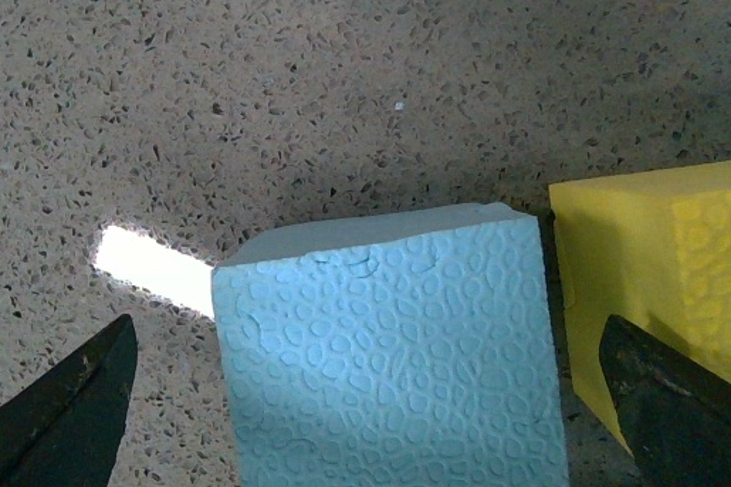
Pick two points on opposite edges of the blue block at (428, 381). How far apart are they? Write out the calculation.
True span ≈ 5.6 cm
Edge pixels: (230, 405), (556, 366)
Apparent span = √((556 − 230)² + (405 − 366)²) = 328 px
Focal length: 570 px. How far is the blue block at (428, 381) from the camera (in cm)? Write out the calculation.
Distance from the camera = focal length × true span ÷ apparent span = 570 × 5.6 ÷ 328 = 9.7 cm
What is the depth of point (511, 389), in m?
0.095
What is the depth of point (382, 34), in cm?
15.2
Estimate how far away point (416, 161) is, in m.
0.153
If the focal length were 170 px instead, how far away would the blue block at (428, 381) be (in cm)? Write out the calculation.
Distance from the camera = focal length × true span ÷ apparent span = 170 × 5.6 ÷ 328 = 2.9 cm
